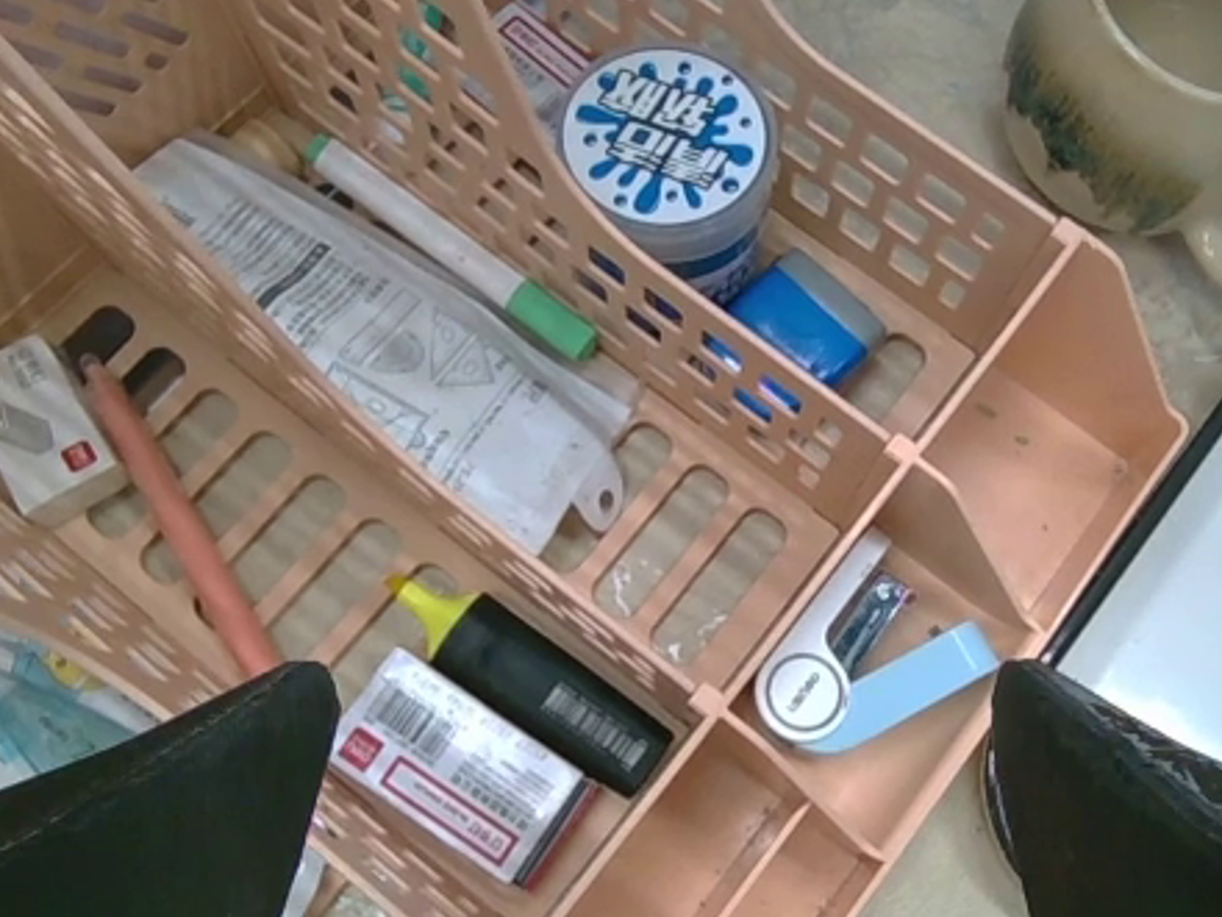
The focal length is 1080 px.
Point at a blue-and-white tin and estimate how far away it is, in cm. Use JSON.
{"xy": [665, 134], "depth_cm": 31.0}
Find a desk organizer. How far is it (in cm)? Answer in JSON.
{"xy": [54, 1], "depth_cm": 28.7}
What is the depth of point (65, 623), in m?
0.248
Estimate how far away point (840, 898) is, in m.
0.305
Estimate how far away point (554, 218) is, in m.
0.310
